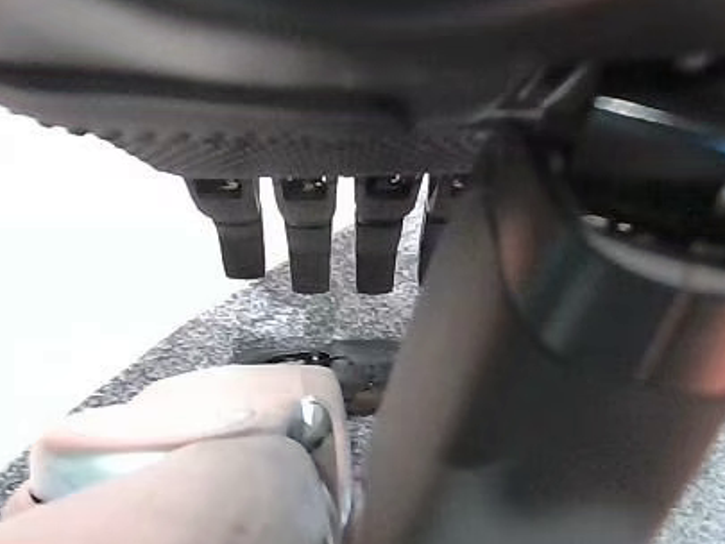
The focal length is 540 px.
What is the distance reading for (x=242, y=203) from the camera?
5.41 inches

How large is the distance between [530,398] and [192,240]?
0.45m

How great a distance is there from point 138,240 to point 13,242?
0.344 ft

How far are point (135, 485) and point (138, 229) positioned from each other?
0.38 m

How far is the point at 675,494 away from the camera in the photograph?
6.2cm

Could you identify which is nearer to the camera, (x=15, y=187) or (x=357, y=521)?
(x=357, y=521)

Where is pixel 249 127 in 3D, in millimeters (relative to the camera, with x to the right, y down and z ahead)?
(-14, -17, 67)

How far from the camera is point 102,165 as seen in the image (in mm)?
471

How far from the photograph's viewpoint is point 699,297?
50 millimetres

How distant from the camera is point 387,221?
160 mm

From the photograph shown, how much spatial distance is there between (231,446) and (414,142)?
0.13 m

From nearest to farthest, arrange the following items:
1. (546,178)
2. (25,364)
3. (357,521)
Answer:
(546,178)
(357,521)
(25,364)

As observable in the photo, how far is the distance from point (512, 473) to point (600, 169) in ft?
0.11

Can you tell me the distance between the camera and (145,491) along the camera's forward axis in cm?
11.7

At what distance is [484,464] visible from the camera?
61mm

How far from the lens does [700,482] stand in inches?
19.70

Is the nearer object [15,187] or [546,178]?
[546,178]

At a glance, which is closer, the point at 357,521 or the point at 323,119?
the point at 323,119

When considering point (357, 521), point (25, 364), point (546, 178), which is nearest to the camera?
point (546, 178)

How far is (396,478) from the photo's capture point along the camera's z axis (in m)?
0.07

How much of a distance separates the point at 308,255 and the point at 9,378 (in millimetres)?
382

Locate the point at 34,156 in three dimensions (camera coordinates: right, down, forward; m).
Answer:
(-0.286, -0.101, 0.464)

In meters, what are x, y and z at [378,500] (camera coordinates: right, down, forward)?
(0.002, 0.033, 0.075)
